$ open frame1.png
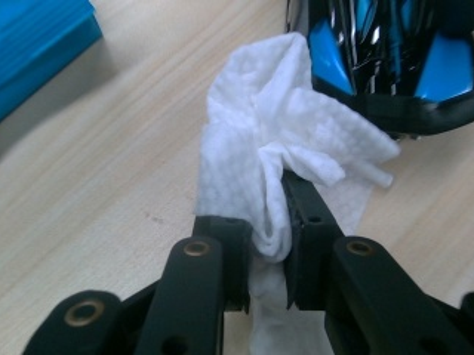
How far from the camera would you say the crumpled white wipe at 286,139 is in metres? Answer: 0.085
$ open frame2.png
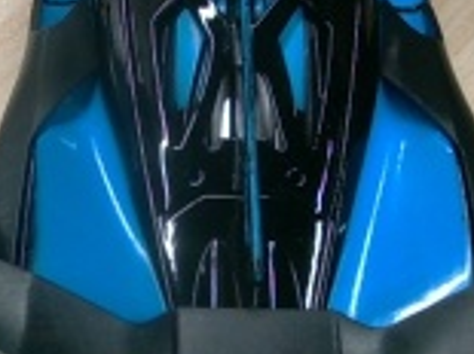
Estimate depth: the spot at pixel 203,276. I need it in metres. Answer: 0.077
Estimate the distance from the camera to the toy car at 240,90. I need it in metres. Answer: 0.078
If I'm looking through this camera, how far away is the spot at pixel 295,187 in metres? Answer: 0.082
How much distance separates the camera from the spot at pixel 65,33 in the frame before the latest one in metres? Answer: 0.116
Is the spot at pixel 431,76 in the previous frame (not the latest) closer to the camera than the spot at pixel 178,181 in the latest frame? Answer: no
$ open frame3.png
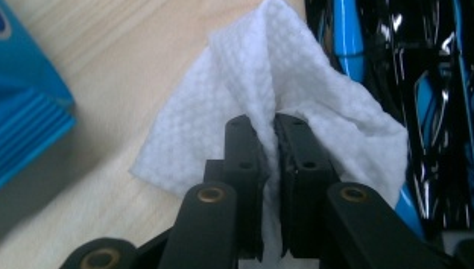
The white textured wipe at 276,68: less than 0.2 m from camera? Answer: yes
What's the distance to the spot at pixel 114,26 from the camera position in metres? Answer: 0.119
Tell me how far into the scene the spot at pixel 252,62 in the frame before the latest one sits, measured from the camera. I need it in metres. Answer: 0.079
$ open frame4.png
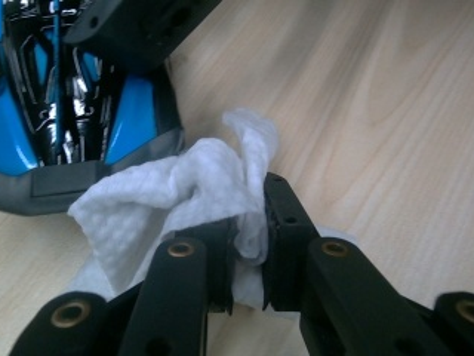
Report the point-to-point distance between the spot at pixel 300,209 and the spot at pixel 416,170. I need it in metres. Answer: 0.076
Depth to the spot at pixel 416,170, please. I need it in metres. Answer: 0.130
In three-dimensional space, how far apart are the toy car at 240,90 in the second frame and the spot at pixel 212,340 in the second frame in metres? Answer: 0.029
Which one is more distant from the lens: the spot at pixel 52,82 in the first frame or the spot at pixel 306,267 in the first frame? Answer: spot at pixel 52,82 in the first frame
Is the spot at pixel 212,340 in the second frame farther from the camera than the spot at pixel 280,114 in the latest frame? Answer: no
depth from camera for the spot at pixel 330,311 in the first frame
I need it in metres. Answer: 0.067
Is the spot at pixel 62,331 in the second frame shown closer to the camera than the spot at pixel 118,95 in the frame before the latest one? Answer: yes
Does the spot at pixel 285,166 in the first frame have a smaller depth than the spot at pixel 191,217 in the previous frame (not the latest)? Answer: no
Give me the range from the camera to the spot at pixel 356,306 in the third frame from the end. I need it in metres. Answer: 0.078
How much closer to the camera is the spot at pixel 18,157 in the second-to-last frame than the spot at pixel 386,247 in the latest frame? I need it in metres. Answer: 0.038
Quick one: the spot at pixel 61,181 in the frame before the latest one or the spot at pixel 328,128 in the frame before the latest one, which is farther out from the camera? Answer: spot at pixel 61,181 in the frame before the latest one
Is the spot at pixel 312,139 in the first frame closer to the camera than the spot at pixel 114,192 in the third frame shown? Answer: yes
